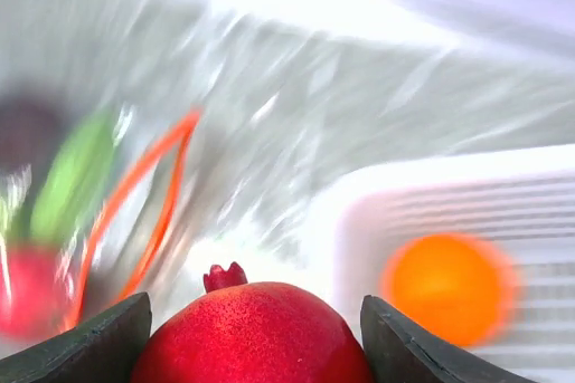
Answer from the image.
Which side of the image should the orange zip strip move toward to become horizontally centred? Right.
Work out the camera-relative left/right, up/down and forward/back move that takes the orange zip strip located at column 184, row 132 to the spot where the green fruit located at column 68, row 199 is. 9.5 centimetres to the left, 6.3 centimetres down, 2.0 centimetres back.
